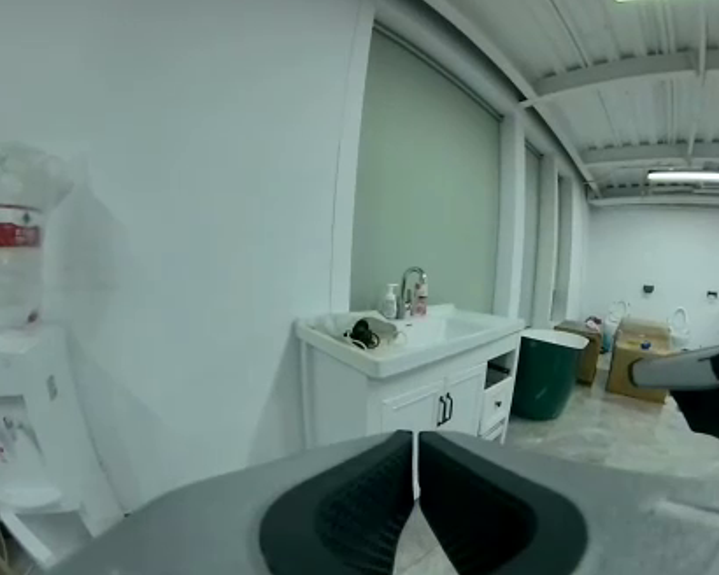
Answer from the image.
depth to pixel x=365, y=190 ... 1.33 m
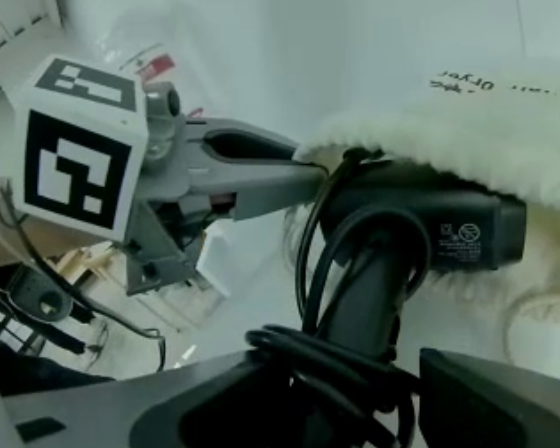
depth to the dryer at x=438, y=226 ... 0.11 m
